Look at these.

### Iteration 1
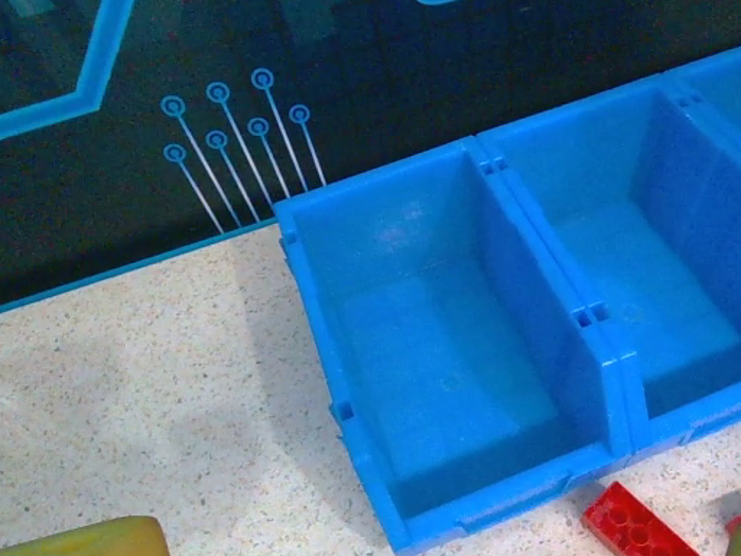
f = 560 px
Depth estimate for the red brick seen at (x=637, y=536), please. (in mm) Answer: 342 mm

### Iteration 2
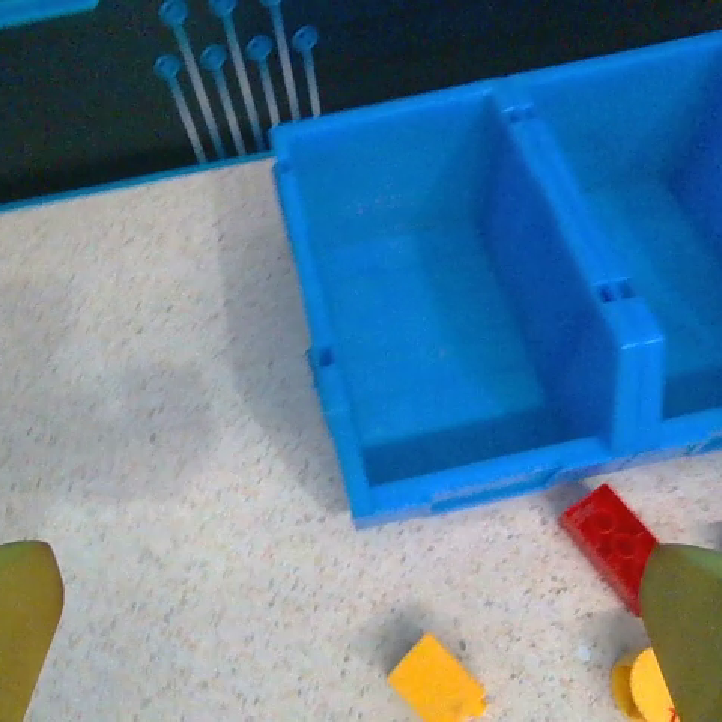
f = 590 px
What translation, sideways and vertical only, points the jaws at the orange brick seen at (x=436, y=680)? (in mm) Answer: 45 mm right; 198 mm down

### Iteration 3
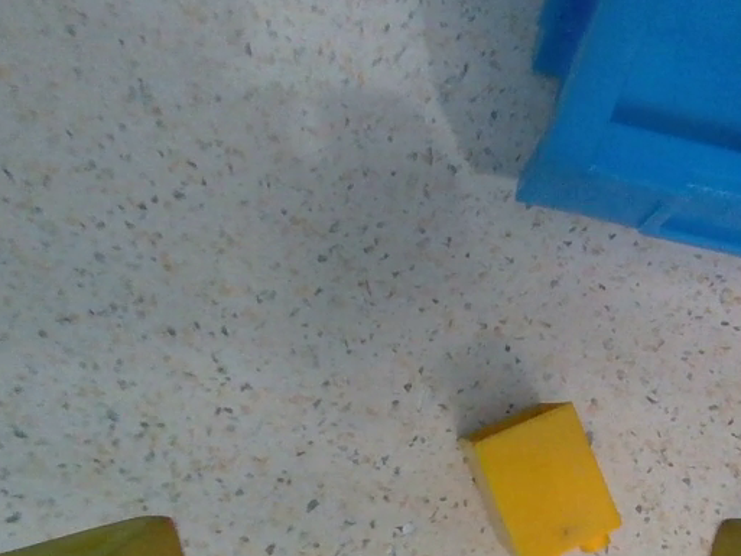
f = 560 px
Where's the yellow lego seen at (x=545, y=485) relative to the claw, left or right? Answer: right
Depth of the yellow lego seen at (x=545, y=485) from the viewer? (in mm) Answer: 160 mm

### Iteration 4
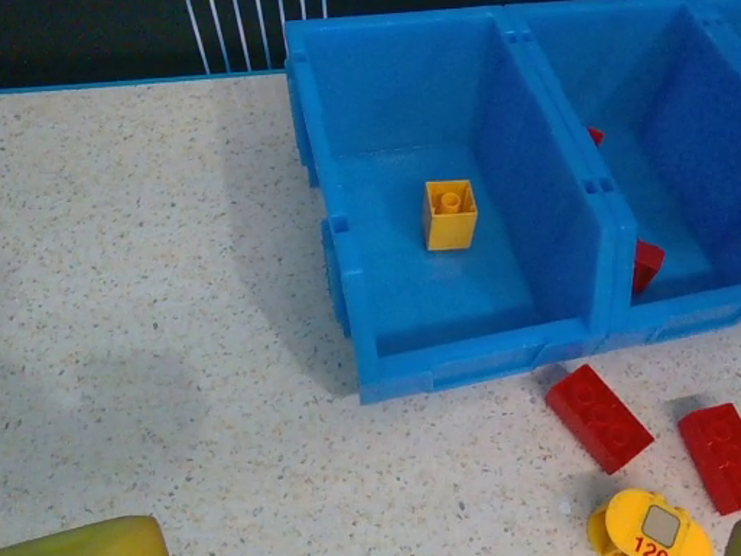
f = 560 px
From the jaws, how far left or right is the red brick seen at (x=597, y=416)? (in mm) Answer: 96 mm right
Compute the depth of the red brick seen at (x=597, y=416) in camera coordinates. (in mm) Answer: 351 mm

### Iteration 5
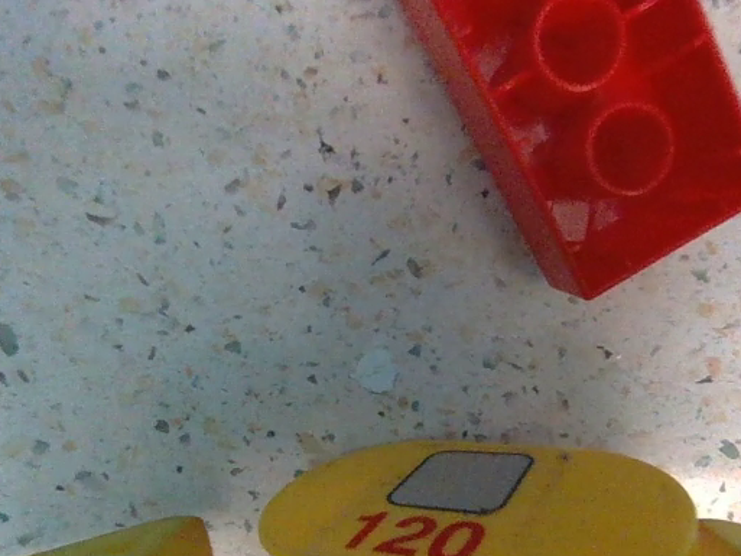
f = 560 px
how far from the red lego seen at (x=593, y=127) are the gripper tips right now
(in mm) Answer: 69 mm

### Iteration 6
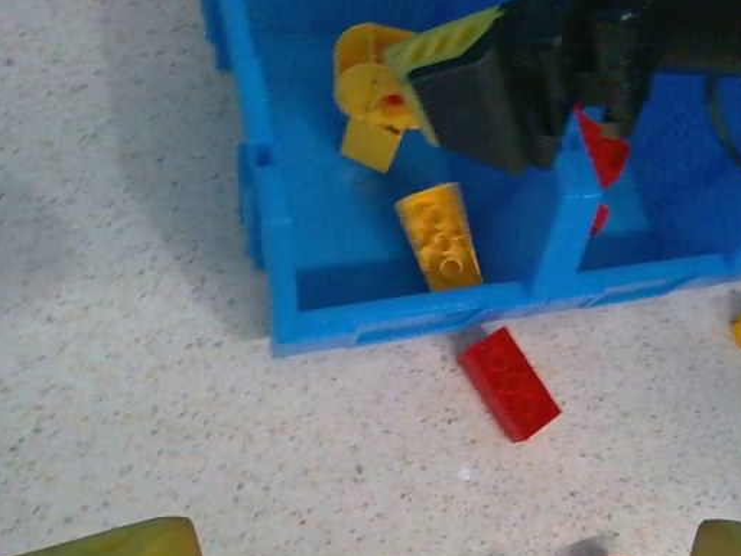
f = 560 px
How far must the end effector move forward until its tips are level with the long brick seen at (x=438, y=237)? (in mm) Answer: 249 mm
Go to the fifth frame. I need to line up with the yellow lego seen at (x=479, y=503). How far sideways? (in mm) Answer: 5 mm right
